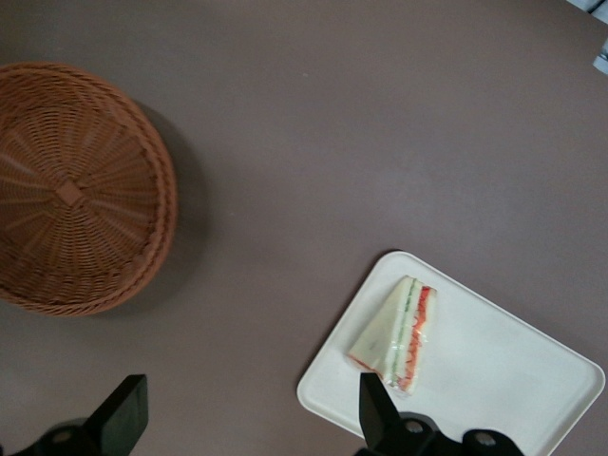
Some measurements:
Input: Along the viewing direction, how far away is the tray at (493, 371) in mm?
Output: 517 mm.
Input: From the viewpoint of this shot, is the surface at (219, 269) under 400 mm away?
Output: No.
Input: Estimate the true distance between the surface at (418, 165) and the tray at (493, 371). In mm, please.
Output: 310 mm.
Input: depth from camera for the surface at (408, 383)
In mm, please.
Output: 506 mm.
